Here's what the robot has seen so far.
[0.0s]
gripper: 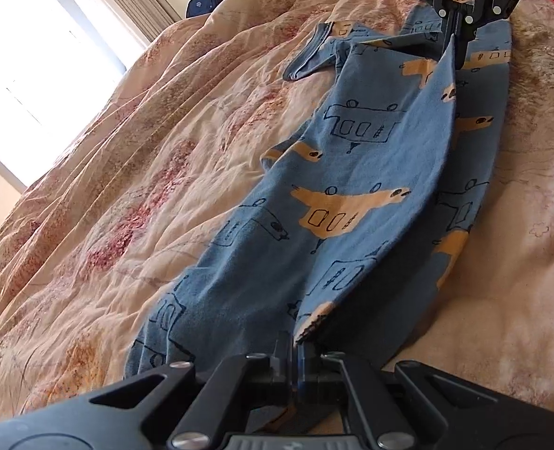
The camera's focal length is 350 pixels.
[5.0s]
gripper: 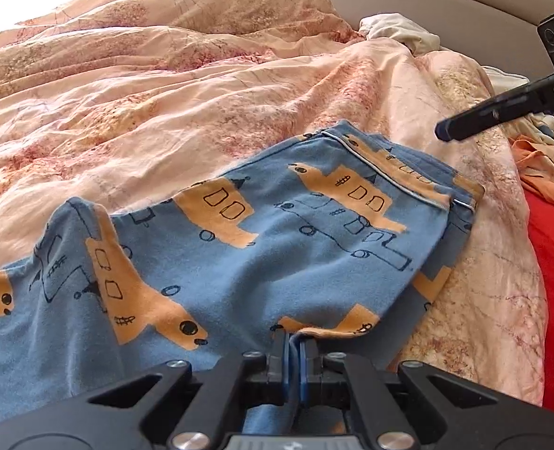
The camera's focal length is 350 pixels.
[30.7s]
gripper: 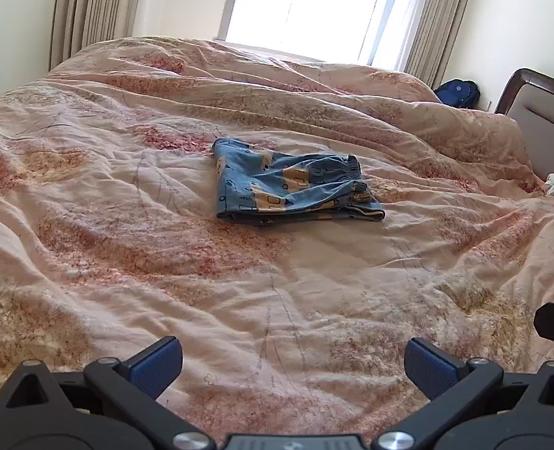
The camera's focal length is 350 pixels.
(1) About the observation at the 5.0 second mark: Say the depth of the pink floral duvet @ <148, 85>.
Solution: That's 15.2in.
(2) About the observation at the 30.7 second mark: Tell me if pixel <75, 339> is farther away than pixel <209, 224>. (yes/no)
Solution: No
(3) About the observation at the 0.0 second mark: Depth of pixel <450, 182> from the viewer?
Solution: Depth: 8.1in.
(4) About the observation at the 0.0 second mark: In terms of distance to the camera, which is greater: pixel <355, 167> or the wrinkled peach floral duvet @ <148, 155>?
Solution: the wrinkled peach floral duvet @ <148, 155>
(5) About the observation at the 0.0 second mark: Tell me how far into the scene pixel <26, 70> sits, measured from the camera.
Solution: Looks like 87.2in.
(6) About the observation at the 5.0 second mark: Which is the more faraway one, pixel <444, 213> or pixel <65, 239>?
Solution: Pixel <444, 213> is further away.
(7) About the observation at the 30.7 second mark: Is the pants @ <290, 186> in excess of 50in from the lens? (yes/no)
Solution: No
